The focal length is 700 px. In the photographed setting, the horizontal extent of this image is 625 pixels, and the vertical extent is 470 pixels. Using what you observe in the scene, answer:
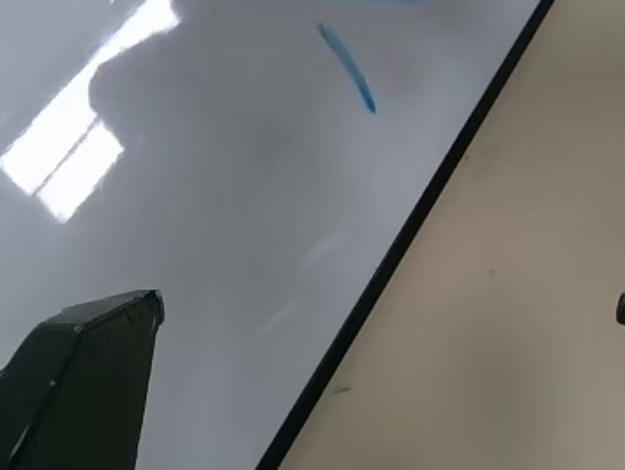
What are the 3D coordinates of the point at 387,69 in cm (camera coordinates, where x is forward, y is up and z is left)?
(20.0, 4.7, -2.1)

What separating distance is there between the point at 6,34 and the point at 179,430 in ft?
0.318

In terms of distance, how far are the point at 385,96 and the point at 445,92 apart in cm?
2.1

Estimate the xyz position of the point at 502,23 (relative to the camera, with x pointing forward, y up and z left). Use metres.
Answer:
(0.221, 0.067, -0.060)

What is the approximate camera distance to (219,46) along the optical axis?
0.180 m

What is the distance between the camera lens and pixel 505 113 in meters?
0.209

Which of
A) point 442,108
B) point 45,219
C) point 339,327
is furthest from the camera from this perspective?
point 442,108

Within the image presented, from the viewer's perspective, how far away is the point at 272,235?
174mm

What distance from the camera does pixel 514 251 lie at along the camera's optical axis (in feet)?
0.622

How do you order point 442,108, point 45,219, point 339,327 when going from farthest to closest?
point 442,108 > point 339,327 > point 45,219

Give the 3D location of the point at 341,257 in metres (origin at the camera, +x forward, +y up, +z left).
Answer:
(0.180, -0.006, -0.008)

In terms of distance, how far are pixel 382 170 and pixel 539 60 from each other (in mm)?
71

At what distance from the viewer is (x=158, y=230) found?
0.163 meters

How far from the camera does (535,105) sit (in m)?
0.213

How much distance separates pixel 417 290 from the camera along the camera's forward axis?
0.601ft

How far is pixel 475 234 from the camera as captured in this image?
19.2 cm

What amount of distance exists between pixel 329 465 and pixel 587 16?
168mm

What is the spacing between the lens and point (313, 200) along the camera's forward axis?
0.593 feet

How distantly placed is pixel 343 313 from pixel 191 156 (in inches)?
2.12

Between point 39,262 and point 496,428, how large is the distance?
0.365 ft

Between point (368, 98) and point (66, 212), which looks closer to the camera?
point (66, 212)

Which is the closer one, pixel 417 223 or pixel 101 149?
pixel 101 149
